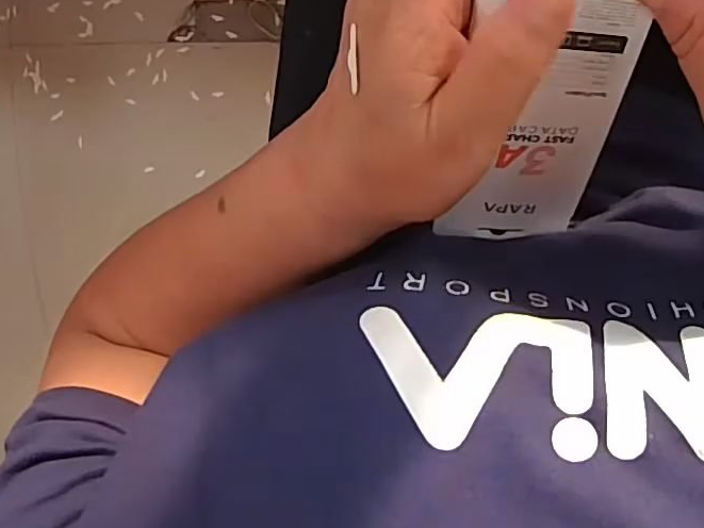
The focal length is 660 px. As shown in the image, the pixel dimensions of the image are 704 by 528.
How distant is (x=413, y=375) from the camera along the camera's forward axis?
0.639 feet

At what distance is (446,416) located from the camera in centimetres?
18.6

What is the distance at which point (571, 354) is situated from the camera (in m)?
0.194

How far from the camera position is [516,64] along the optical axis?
0.171 m

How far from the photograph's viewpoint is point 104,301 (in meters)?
0.320

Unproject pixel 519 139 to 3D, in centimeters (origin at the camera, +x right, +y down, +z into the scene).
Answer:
(6.2, -4.5, 23.5)

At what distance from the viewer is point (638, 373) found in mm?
187

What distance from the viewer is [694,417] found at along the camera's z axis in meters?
0.176

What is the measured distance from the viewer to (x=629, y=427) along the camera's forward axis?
0.180 m

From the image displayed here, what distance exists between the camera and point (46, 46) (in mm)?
1109
